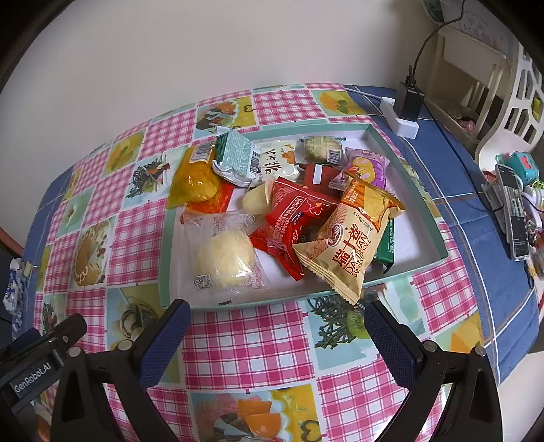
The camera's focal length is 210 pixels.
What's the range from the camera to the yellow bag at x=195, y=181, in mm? approx. 201 mm
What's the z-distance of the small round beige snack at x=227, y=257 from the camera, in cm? approx. 16.8 cm
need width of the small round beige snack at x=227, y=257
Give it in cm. approx. 5.2 cm
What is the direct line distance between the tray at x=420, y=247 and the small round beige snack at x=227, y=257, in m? approx. 0.203 m
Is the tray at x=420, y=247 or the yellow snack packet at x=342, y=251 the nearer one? the yellow snack packet
